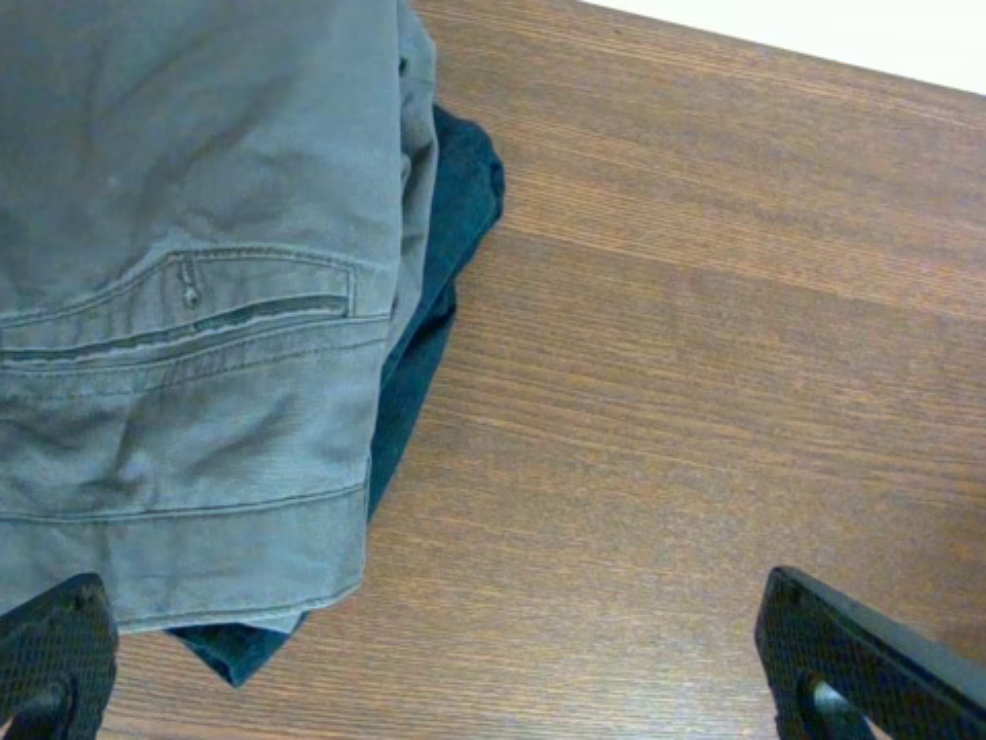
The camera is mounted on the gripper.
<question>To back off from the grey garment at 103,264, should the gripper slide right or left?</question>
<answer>right</answer>
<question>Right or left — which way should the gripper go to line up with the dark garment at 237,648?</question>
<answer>left</answer>
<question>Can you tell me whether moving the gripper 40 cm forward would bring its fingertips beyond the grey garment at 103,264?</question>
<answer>yep</answer>
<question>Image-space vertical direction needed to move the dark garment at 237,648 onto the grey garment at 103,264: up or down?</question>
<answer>up</answer>
